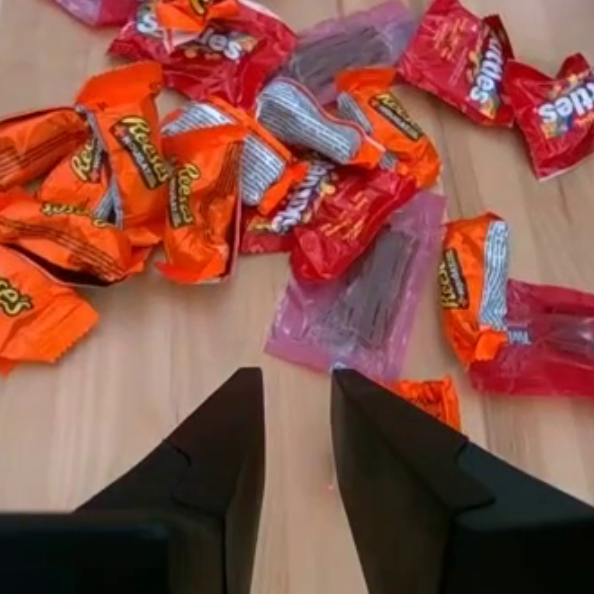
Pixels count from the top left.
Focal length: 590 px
Shift the hand to face the red packet @ 575,119: how much over and up or down? [centimeters] Roughly is fine.
Right by 17 cm and up by 4 cm
How much reach is still needed along the approach axis to get level with the orange packet @ 6,317? [centimeters] Roughly is fine.
12 cm
The orange packet @ 6,317: left or right of the hand?
Left
Is 6 cm more than the distance from the fingertips to the pinkish-mauve wrapper @ 310,341?
No
How far forward until the jaws are level with the red packet @ 575,119? [centimeters] Roughly is fine.
24 cm
